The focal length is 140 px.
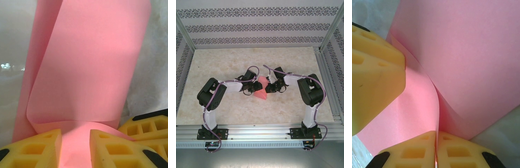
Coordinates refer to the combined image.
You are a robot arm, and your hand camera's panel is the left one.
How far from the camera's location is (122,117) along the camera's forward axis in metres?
0.144

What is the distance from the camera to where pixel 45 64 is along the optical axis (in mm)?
80

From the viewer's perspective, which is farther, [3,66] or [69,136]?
[69,136]

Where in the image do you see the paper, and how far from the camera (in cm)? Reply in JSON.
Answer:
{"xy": [90, 70], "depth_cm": 10.4}

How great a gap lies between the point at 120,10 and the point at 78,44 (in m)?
0.052

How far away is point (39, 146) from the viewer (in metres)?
0.069

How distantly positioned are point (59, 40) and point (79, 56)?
19 millimetres

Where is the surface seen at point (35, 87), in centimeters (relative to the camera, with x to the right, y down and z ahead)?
(-2.8, 0.2, 7.9)

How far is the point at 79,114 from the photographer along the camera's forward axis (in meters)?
0.104

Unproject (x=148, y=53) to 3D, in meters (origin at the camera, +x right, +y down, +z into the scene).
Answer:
(0.070, -0.033, 0.156)

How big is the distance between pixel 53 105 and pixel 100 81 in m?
0.044

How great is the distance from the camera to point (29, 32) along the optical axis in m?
0.071

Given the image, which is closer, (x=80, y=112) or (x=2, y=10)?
(x=2, y=10)

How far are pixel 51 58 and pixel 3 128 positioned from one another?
4.8 cm

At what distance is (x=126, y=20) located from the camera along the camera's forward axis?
0.121 meters

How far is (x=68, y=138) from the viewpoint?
101mm

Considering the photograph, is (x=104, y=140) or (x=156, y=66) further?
(x=156, y=66)

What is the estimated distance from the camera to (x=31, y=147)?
2.71 inches
